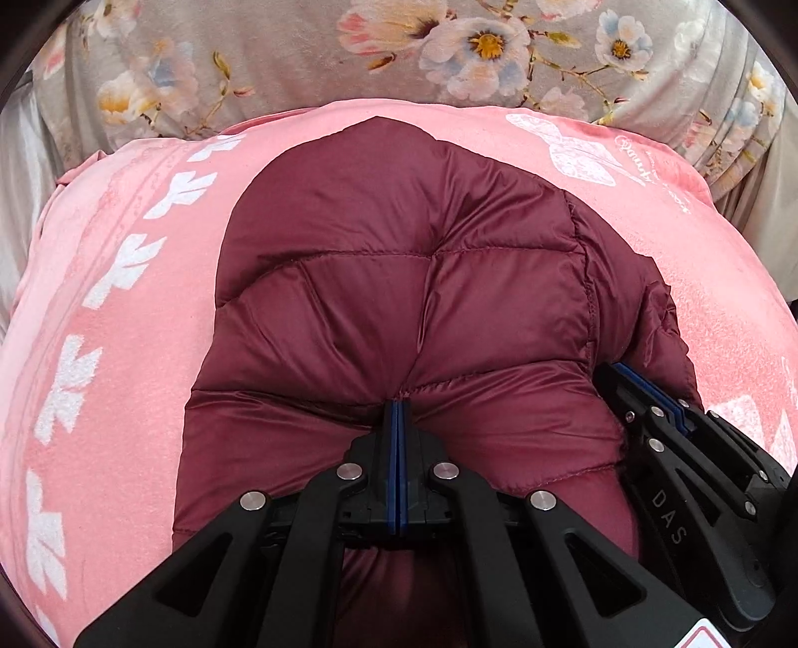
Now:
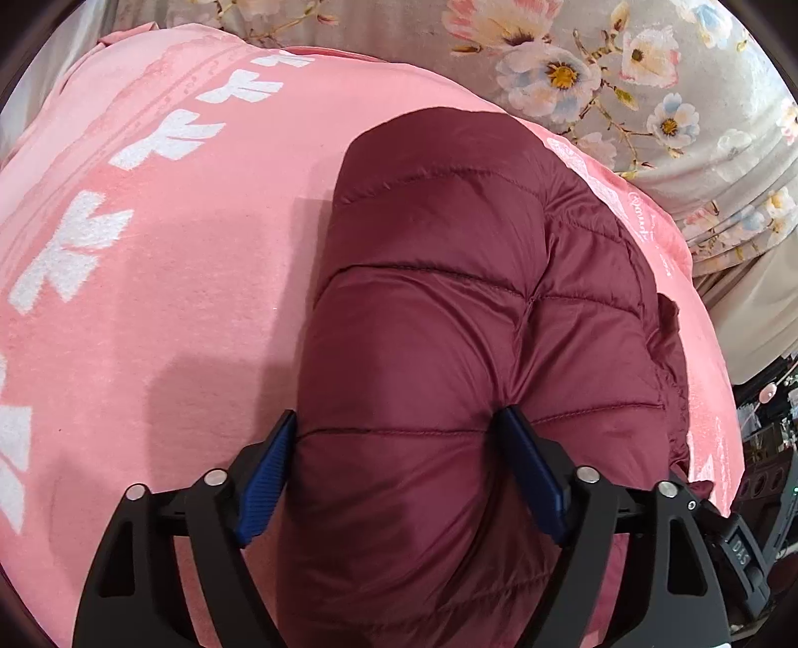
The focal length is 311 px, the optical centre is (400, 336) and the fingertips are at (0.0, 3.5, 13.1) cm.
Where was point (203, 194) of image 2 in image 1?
[147, 317]
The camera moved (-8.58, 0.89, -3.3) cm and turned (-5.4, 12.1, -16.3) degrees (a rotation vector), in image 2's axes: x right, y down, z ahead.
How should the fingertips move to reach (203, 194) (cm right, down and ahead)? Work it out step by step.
Same point in image 1: (147, 317)
Lens distortion: too large to triangulate
Depth by eye ~ 17.4 cm
Right of the camera ~ -14.2 cm
Down from the camera ~ -10.3 cm
Offset = (right, down, depth) - fingertips = (-14.2, -10.3, 17.4) - (0.0, 3.5, 13.1) = (-14.2, -13.8, 4.3) cm
If I closed now, would that point be between the fingertips? no
